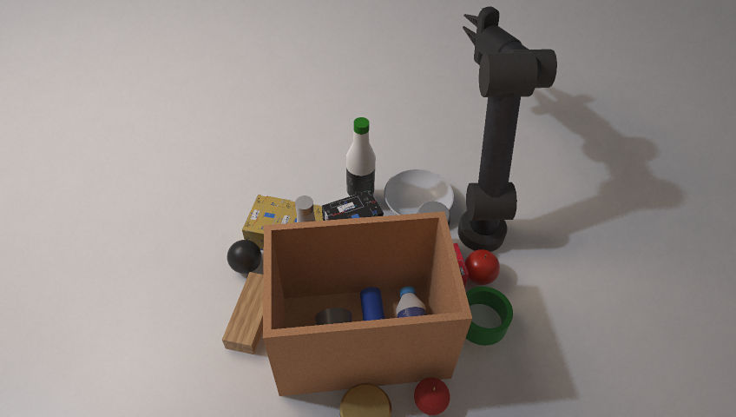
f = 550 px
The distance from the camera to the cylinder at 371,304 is 100.2 centimetres.
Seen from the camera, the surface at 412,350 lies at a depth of 85.2 centimetres.
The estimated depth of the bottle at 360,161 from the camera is 108.1 centimetres.
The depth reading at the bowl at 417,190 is 123.1 centimetres.
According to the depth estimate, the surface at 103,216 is 117.2 centimetres from the camera.
